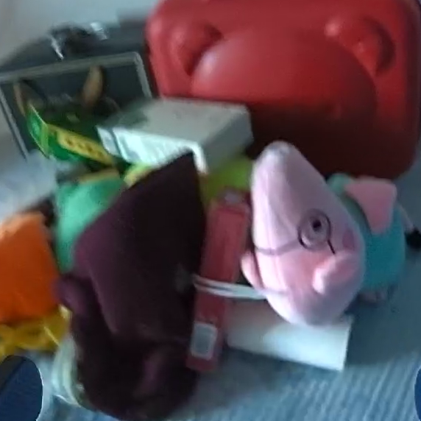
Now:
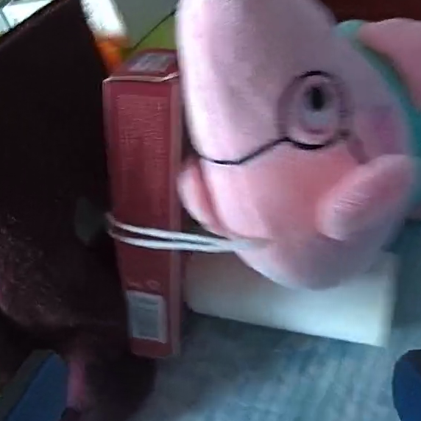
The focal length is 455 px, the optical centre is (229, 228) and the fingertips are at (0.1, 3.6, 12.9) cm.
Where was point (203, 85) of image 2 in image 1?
[263, 214]
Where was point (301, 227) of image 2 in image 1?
[303, 285]
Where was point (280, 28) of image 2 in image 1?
[302, 189]
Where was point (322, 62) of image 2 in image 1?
[320, 207]
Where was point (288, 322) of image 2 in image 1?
[286, 353]
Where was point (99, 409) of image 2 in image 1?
[162, 399]
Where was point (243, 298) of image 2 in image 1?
[261, 335]
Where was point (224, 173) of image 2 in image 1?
[267, 257]
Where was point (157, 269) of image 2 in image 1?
[218, 310]
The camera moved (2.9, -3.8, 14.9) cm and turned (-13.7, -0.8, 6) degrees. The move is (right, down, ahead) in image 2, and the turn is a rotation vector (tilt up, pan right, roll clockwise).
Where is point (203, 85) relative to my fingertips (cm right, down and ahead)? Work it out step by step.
Same point in image 1: (263, 214)
Lens distortion: small
With the camera's turn undone = (263, 214) rotated by (13.7, 0.8, -6) degrees = (263, 98)
Parallax in x = 263 - 203 = 60 px
Pixels from centre = 263 - 229 = 34 px
Depth = (focal length * move right - pixels from centre * move ahead) / parallax = (455 * 2.9 - 34 * 14.9) / 60 = (1319.5 - 506.6) / 60 = 812.9 / 60 = 13.5 cm
Right of the camera = (x - centre x) * depth / focal length = (203 - 229) * 13.5 / 455 = -0.8 cm
Down from the camera = (y - centre y) * depth / focal length = (85 - 228) * 13.5 / 455 = -4.2 cm
Offset = (right, down, depth) - fingertips = (-0.8, -4.2, 13.5) - (0.1, 3.6, 12.9) = (-0.9, -7.8, 0.6) cm
Is that point where the fingertips would close? no
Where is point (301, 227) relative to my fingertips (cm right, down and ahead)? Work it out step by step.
Same point in image 1: (303, 285)
Lens distortion: small
With the camera's turn undone = (303, 285) rotated by (13.7, 0.8, -6) degrees = (309, 167)
Parallax in y = 167 - 227 = -60 px
Pixels from centre = 167 - 228 = -61 px
Depth = (focal length * move down - pixels from centre * move ahead) / parallax = (455 * (-3.8) - (-61) * 14.9) / (-60) = (-1729 - (-908.9)) / (-60) = -820.1 / (-60) = 13.7 cm
Right of the camera = (x - centre x) * depth / focal length = (301 - 229) * 13.7 / 455 = 2.2 cm
Down from the camera = (y - centre y) * depth / focal length = (227 - 228) * 13.7 / 455 = 0.0 cm
Offset = (right, down, depth) - fingertips = (2.2, 0.0, 13.7) - (0.1, 3.6, 12.9) = (2.1, -3.6, 0.8) cm
Is that point where the fingertips would close? no
